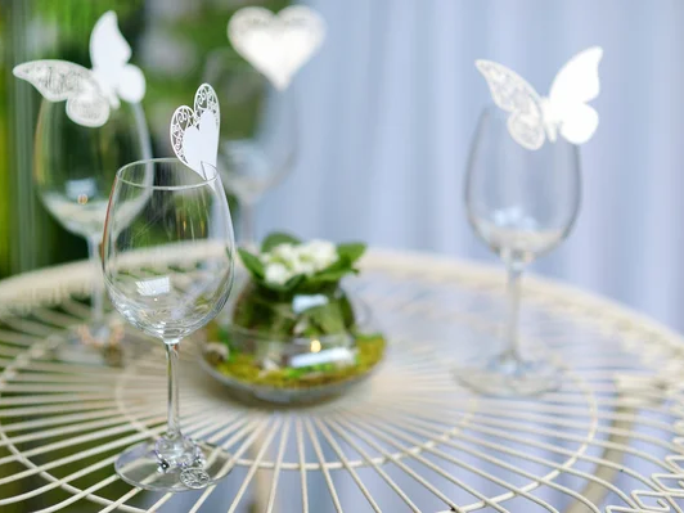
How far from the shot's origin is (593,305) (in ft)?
3.87

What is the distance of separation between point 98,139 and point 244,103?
0.32 metres

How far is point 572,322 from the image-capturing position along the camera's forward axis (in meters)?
1.16

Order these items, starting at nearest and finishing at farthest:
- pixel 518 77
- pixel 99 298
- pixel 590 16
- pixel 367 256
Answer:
pixel 518 77
pixel 99 298
pixel 367 256
pixel 590 16

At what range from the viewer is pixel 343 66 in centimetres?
211

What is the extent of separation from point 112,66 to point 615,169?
1193 millimetres

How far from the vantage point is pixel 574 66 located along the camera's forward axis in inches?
34.5

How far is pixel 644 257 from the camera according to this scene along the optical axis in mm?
1869

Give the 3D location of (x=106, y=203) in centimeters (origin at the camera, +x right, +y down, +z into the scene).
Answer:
(-26, -6, 101)

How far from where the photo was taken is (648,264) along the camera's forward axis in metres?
1.87

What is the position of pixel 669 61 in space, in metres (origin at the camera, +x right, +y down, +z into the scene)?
(0.62, -0.37, 1.76)

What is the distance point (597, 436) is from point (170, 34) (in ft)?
4.73

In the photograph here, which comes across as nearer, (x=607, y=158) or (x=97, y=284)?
(x=97, y=284)

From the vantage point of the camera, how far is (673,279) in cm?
186

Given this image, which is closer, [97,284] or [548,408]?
[548,408]

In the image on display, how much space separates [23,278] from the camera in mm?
1198

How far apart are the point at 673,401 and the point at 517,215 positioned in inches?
9.6

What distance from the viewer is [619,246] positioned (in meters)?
1.88

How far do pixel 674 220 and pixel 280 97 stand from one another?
952 mm

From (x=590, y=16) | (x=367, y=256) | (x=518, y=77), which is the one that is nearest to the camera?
(x=518, y=77)

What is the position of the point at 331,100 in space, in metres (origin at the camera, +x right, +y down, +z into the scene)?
(-0.03, -0.36, 2.14)

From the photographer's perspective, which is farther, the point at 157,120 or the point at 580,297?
the point at 157,120

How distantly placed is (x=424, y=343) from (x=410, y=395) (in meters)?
0.16
